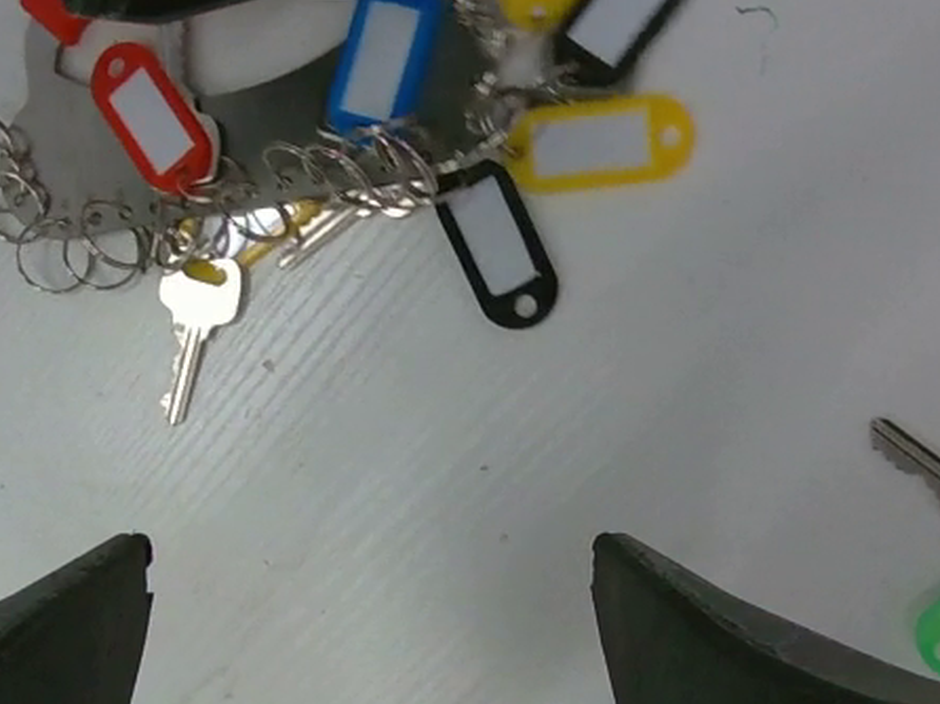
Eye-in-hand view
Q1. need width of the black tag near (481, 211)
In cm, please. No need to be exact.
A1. roughly 2 cm

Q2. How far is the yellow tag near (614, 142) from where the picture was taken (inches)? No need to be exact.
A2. roughly 9 in

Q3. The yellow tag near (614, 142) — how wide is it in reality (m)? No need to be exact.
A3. roughly 0.02 m

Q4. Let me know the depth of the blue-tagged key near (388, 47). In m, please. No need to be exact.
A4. roughly 0.22 m

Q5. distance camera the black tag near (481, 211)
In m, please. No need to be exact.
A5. roughly 0.22 m

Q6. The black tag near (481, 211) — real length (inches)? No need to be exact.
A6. roughly 2 in

